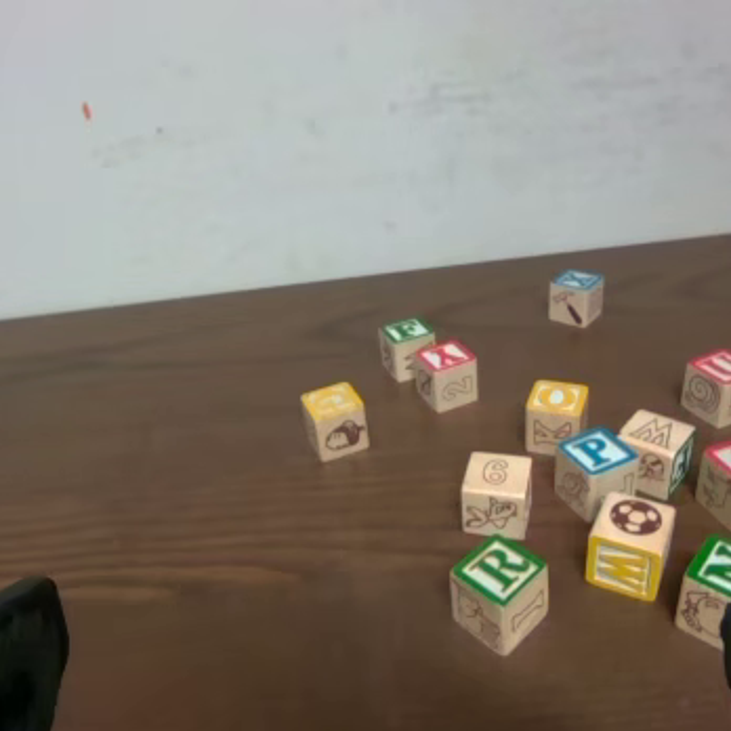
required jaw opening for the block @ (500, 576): 4.0 cm.
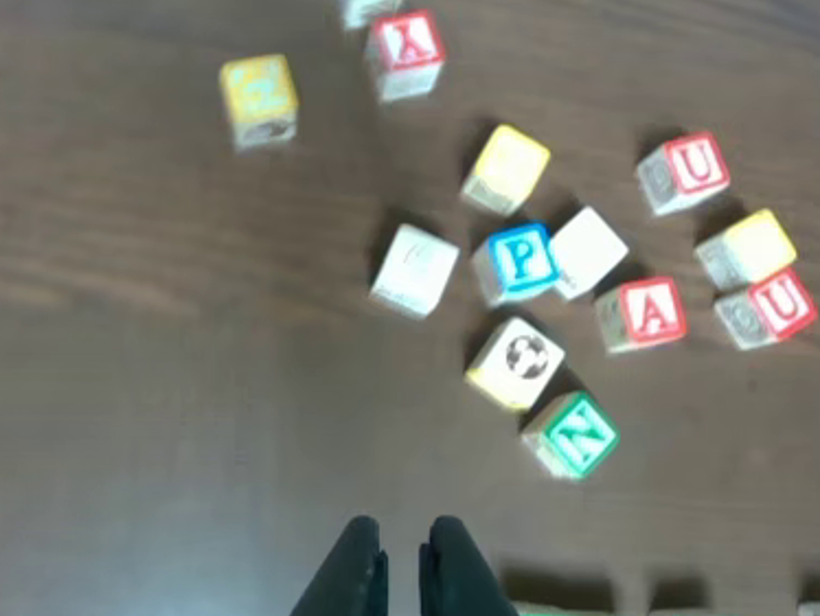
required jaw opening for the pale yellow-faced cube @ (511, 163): 3.0 cm.
